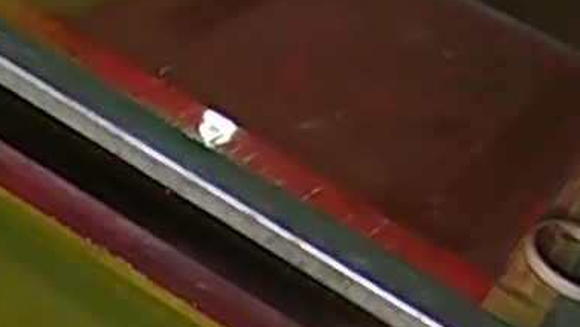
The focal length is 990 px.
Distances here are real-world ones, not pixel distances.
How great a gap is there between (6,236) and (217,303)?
156 mm

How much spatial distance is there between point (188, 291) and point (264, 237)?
99mm

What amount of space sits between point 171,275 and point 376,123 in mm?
299

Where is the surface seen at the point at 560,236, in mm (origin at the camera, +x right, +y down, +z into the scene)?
(241, 64, 882)

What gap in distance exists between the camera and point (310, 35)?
96.4cm

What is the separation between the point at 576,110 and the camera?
105.9 cm

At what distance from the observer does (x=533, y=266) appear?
2.726 feet

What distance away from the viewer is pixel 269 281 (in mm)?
817

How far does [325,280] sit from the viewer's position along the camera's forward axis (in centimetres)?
78.7

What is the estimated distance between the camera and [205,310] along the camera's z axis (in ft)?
2.342

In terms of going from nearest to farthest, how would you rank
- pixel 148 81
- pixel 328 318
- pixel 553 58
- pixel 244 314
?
pixel 244 314 < pixel 328 318 < pixel 148 81 < pixel 553 58

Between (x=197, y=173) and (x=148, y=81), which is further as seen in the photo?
(x=148, y=81)

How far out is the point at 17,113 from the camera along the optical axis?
3.026 ft

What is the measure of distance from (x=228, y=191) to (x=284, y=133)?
0.452 feet

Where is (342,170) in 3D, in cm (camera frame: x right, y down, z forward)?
(4.8, 0.6, 90.6)

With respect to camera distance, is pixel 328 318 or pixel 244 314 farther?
pixel 328 318

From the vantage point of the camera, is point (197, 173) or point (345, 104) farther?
point (345, 104)

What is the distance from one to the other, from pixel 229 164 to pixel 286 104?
126mm

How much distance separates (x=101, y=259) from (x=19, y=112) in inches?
10.16

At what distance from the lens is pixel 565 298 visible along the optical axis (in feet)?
2.673

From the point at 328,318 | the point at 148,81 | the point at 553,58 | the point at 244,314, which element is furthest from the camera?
the point at 553,58

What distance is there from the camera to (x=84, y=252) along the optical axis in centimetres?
71.4

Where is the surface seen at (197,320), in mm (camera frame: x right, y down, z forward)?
(-64, 108, 691)
